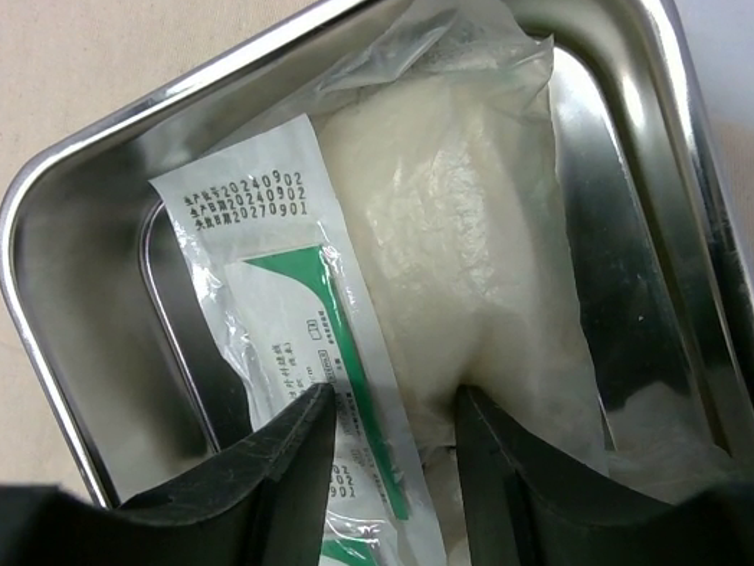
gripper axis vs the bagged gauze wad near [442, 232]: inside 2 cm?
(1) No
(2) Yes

(1)

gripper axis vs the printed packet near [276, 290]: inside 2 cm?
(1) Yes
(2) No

(2)

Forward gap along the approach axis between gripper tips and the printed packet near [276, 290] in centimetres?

1.0 cm.

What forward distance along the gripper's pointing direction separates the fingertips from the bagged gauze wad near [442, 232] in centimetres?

1.0 cm.

